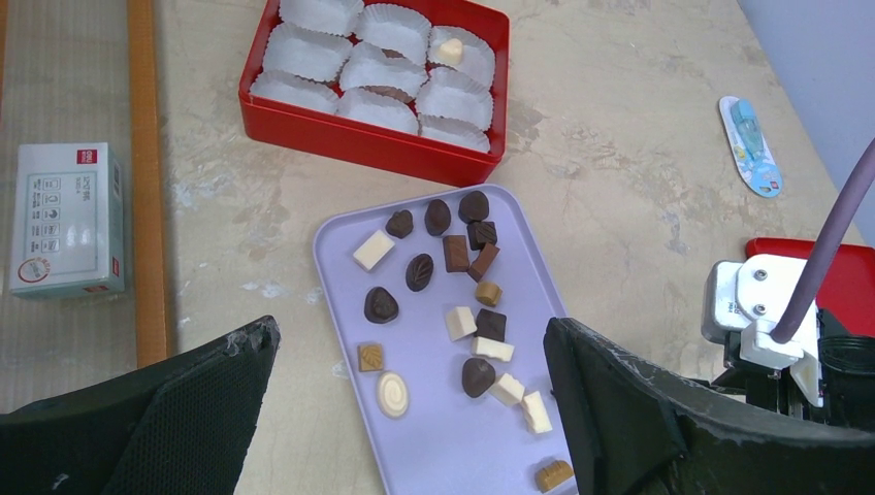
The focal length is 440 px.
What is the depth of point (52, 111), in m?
0.379
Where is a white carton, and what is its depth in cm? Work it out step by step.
Position in the image: (68, 232)
Edges: (64, 143), (67, 296)
Apparent size = sqrt((67 - 64)**2 + (296 - 143)**2) = 153 px
Real size ~ 11.4 cm
Distance from the camera = focal length * real size / apparent size = 440 * 11.4 / 153 = 32.8 cm
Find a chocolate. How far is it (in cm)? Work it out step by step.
Position in the image: (478, 371)
Edges: (463, 388), (489, 363)
Apparent size = sqrt((489 - 463)**2 + (388 - 363)**2) = 36 px
Real size ~ 3.1 cm
Distance from the camera = focal length * real size / apparent size = 440 * 3.1 / 36 = 37.9 cm
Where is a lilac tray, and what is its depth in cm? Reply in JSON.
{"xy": [460, 448], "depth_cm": 38.1}
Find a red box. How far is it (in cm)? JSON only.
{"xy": [290, 126], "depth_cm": 40.2}
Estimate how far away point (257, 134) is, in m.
0.418
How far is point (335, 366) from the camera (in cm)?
37.8
